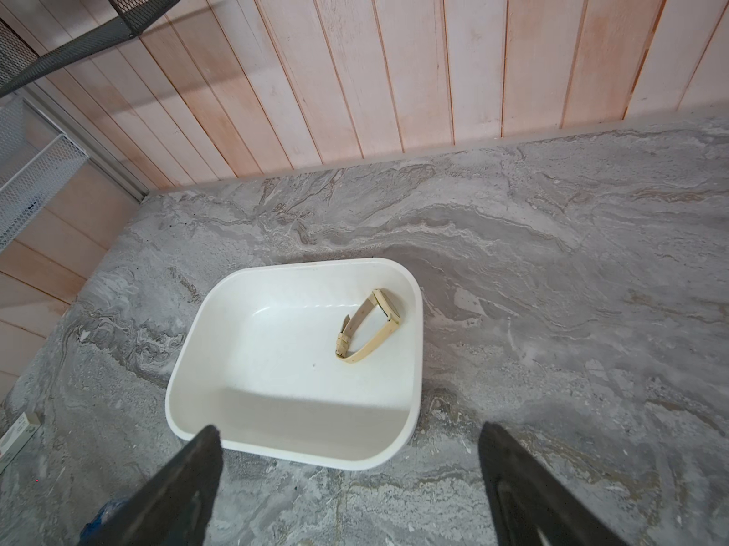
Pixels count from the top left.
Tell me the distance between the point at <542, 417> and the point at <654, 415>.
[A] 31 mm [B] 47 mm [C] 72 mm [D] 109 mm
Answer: C
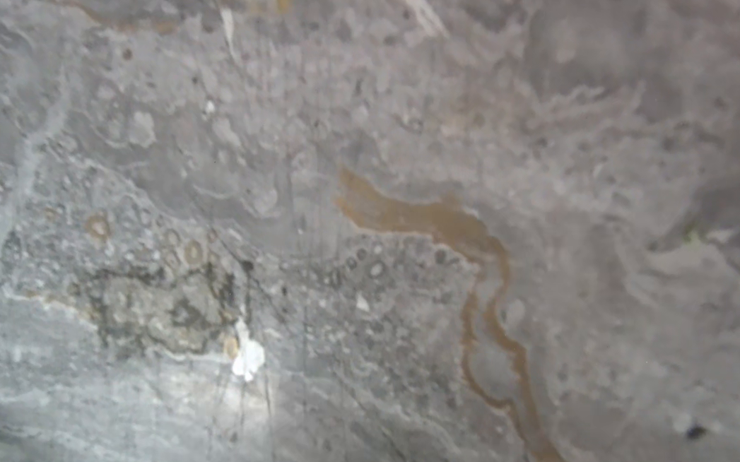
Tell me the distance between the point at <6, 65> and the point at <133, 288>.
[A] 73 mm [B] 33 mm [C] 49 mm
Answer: C
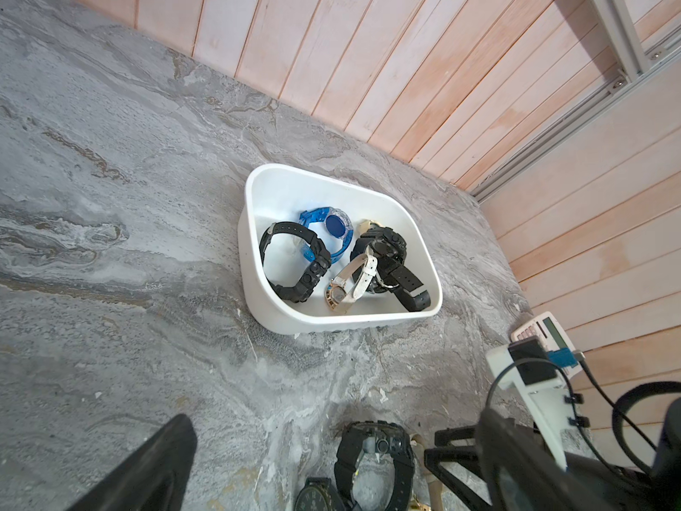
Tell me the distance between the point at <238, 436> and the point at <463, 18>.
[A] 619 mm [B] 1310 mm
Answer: A
